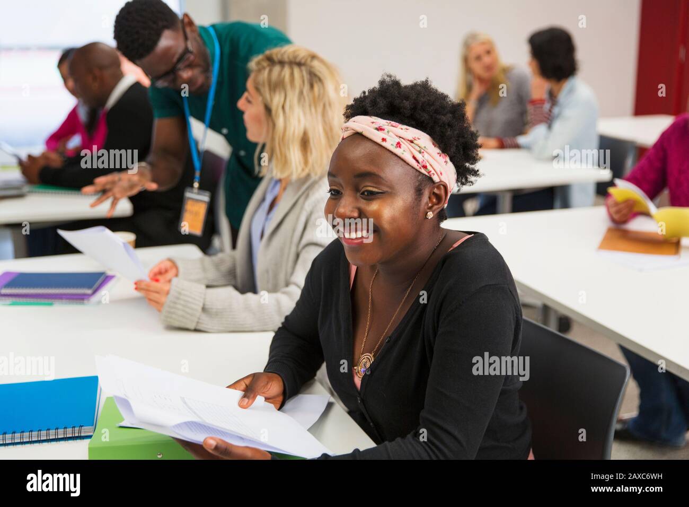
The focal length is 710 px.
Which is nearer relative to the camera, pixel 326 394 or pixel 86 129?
pixel 326 394

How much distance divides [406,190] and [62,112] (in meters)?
5.08

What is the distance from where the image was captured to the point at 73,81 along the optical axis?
3504 millimetres

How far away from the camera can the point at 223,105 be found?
2.62 meters

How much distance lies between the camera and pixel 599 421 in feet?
4.60

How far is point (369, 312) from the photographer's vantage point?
1.40 metres

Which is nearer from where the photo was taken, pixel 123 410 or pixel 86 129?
pixel 123 410

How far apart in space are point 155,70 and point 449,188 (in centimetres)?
140

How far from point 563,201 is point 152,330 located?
250 centimetres

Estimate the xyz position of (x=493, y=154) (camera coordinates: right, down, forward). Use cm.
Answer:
(84, -56, 399)

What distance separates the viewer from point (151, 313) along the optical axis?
193 cm

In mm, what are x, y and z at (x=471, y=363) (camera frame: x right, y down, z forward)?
(208, 179, 1149)

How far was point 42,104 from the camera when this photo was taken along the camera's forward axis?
5.58 metres

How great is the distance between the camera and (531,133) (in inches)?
160

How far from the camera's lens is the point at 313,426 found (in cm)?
137

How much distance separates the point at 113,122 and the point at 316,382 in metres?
2.22

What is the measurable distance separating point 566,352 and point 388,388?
42 cm

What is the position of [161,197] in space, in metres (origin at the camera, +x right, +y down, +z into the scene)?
(-0.88, -0.27, 3.37)

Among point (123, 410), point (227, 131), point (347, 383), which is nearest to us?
point (123, 410)

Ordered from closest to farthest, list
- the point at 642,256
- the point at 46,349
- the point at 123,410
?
the point at 123,410 → the point at 46,349 → the point at 642,256

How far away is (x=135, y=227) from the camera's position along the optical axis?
3.41m

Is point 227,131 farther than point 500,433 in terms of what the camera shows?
Yes

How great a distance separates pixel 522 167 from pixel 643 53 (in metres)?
3.49
